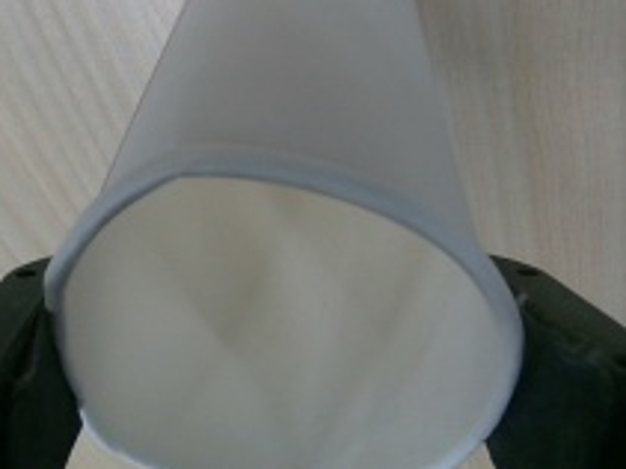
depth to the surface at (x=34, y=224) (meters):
0.215
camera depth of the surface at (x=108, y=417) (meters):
0.086
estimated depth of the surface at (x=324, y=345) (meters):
0.108
